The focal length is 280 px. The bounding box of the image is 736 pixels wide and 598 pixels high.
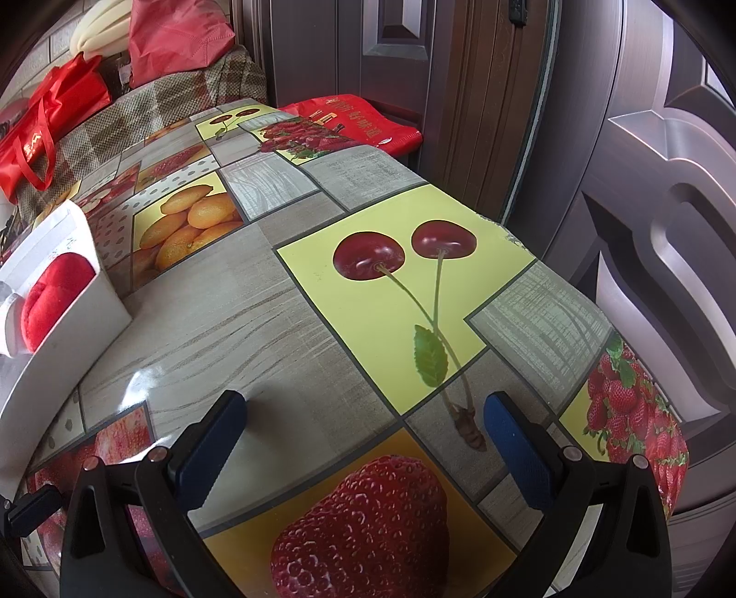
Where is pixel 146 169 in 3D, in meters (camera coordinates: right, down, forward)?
(-0.298, -0.194, 0.263)

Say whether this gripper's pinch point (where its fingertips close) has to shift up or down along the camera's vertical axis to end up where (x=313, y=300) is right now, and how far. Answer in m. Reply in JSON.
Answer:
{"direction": "up", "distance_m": 0.042}

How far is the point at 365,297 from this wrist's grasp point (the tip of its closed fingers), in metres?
0.045

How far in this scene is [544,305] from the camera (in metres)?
0.134

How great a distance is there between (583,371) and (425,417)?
90 mm

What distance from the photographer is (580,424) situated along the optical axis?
0.098 metres

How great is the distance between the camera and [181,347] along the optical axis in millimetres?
124

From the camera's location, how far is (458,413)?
10.7 centimetres

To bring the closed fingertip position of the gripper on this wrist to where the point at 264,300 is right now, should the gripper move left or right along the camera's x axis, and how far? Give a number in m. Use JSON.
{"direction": "left", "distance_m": 0.054}

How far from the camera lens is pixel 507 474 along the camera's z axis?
3.55 inches

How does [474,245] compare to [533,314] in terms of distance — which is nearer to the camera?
[533,314]

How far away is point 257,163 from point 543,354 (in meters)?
0.275

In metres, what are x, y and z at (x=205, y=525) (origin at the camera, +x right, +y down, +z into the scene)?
(-0.064, 0.086, 0.076)

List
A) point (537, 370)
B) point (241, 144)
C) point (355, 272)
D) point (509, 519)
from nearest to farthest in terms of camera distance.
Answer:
point (509, 519) → point (537, 370) → point (355, 272) → point (241, 144)

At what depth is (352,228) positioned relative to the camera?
17.2 cm

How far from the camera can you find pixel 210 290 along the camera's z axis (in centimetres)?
14.6

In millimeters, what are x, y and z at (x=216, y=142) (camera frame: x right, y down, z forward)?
(-191, -218, 281)

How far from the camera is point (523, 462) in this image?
0.071 meters

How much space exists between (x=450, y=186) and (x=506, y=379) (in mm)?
309

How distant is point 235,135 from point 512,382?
0.392 metres

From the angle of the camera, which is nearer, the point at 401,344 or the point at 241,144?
the point at 401,344

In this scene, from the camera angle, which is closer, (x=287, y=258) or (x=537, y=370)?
(x=537, y=370)

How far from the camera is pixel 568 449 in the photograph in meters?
0.062

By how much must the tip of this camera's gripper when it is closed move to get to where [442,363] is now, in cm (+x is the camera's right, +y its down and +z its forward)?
(3.3, -1.4, -1.0)

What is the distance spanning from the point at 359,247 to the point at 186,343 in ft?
0.363

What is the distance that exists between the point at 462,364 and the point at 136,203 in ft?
1.085

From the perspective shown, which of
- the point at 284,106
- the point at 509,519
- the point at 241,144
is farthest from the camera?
the point at 284,106
